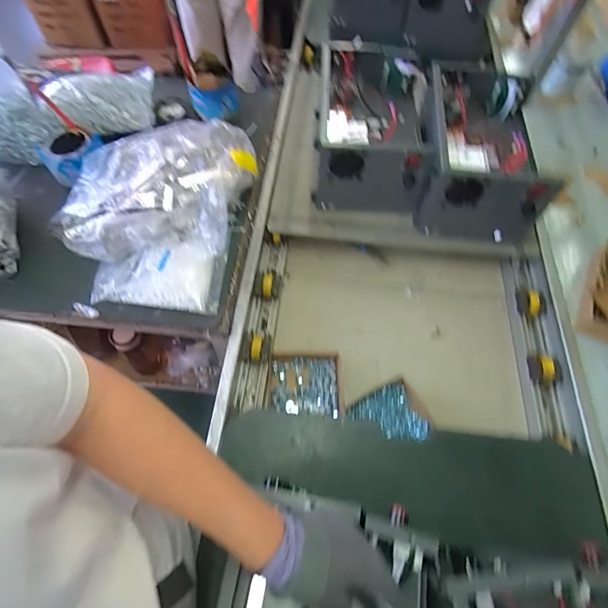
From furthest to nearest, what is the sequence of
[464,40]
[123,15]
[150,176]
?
1. [123,15]
2. [464,40]
3. [150,176]

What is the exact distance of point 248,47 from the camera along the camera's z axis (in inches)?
67.36

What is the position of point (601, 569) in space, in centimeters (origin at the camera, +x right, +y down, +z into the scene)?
(31.4, 28.1, 40.7)

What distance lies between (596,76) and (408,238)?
2.646 ft

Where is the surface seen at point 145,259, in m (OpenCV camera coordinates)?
(-0.309, -0.086, 0.748)

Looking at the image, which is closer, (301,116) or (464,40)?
(301,116)

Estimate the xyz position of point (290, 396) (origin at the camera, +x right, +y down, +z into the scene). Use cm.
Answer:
(-2.6, 17.7, 74.0)

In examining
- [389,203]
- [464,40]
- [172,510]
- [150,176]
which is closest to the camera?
[172,510]

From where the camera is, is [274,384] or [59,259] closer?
[274,384]

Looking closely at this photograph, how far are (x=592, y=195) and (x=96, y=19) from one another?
234.8cm

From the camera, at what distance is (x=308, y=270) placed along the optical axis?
0.890 m

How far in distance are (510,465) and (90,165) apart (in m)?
0.949

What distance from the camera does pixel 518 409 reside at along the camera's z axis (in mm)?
712

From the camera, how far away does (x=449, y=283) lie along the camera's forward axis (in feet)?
2.839

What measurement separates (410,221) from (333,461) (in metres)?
0.539

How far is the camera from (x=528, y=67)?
3.343 ft

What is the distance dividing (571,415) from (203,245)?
2.440 feet

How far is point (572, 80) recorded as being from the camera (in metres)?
1.031

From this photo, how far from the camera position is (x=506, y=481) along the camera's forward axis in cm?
57.7

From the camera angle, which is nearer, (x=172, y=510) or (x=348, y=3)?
(x=172, y=510)

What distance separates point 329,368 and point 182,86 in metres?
0.859

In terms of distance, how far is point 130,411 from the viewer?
0.335 metres

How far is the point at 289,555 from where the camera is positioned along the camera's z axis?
13.62 inches
